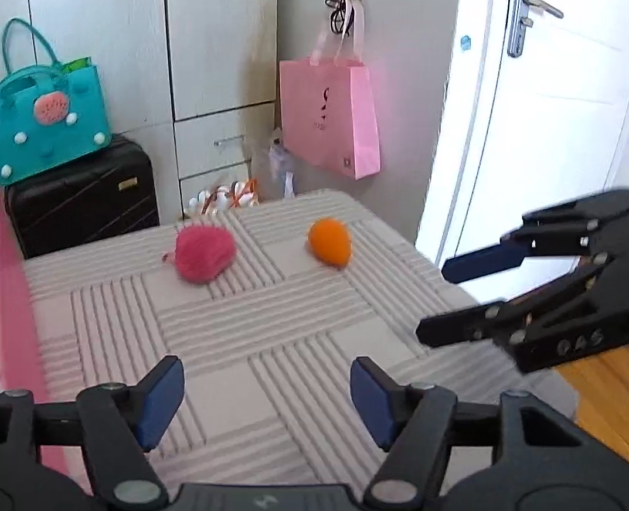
**Question:** The pink ball at (x=203, y=255) is how far from the camera?
**Answer:** From where the picture was taken, the pink ball at (x=203, y=255) is about 15.5 in away.

**Question:** Is the spot at pixel (x=377, y=201) nearer the camera than the spot at pixel (x=467, y=410), or is it the reverse?
**Answer:** Between the spot at pixel (x=467, y=410) and the spot at pixel (x=377, y=201), the nearer to the camera turns out to be the spot at pixel (x=467, y=410).

**Question:** Tell me if the spot at pixel (x=220, y=135) is nearer to the camera than 40 in. Reply YES or NO.
**Answer:** NO.

**Question:** Where along the depth axis is the spot at pixel (x=306, y=67), counting from the camera?
**Answer:** The camera sees the spot at pixel (x=306, y=67) at a depth of 40.9 in.

**Question:** what depth is the spot at pixel (x=332, y=423) at
**Answer:** The depth of the spot at pixel (x=332, y=423) is 11.6 in.

